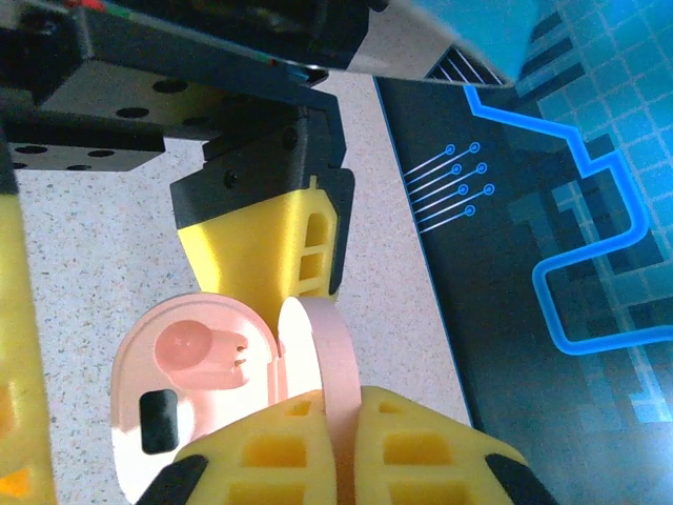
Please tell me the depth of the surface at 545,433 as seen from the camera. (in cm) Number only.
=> 56.2
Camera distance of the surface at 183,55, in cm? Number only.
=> 7.5
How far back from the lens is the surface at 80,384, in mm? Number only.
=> 294
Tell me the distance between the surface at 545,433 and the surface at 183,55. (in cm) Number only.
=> 64.4
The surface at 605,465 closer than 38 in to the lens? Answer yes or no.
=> Yes.
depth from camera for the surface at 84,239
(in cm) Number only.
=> 32.9
